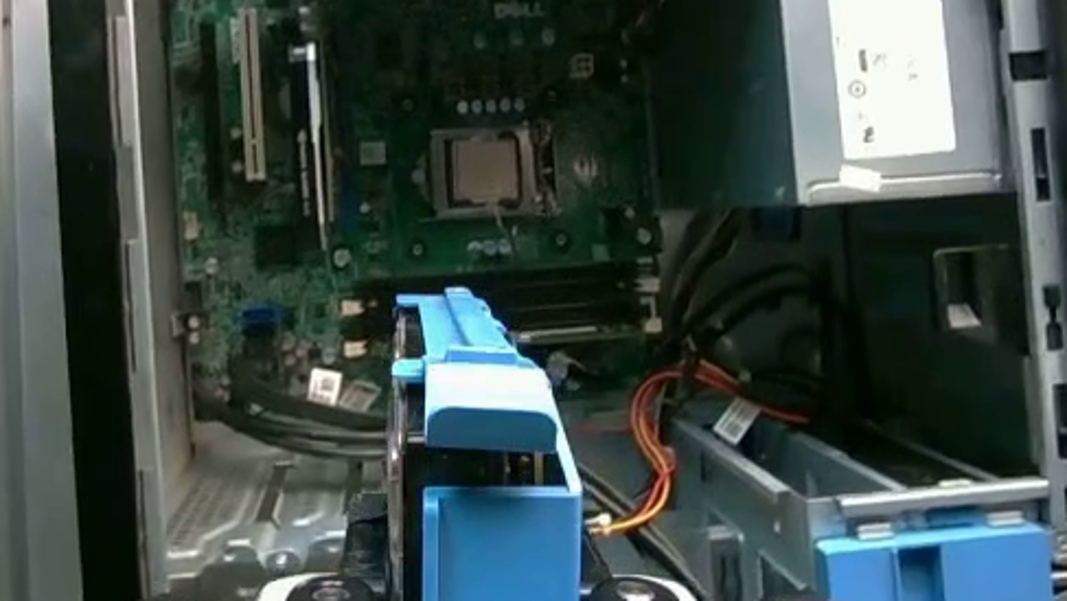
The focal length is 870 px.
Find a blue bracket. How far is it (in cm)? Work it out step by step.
Pixel: (500, 545)
Edge pixels: (424, 499), (578, 485)
Size in the image = sqrt((578 - 424)**2 + (499 - 485)**2) = 155 px
Actual size ~ 2.0 cm
Distance from the camera = focal length * actual size / size in the image = 870 * 2.0 / 155 = 11.2 cm
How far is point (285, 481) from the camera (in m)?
0.394
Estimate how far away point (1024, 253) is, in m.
0.308
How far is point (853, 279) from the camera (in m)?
0.460
